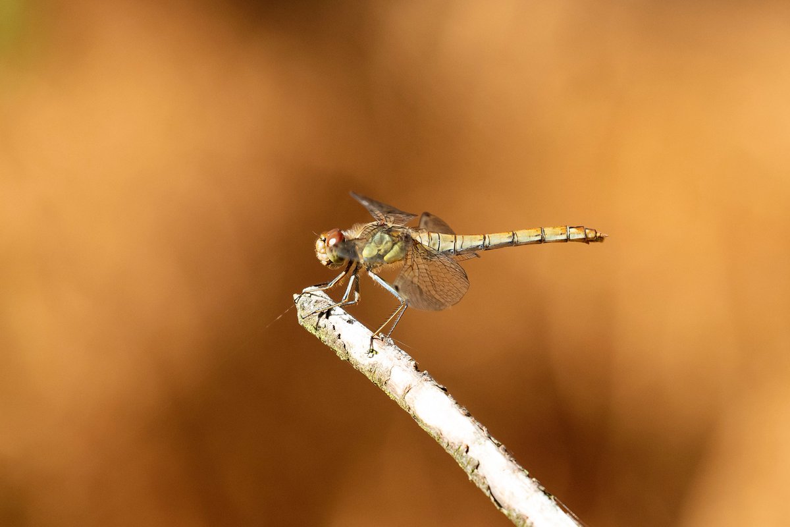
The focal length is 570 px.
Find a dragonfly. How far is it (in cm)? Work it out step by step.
Position in the image: (416, 256)
Opposite edges: (303, 292), (605, 234)
Size in pixels = √((605 − 303)² + (292 − 234)²) = 308 px
Real size ≈ 4.1 cm
Distance from the camera = focal length × real size / size in pixels = 570 × 4.1 / 308 = 7.6 cm
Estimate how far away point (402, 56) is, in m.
0.09
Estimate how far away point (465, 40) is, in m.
0.09
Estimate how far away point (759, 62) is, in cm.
8.6
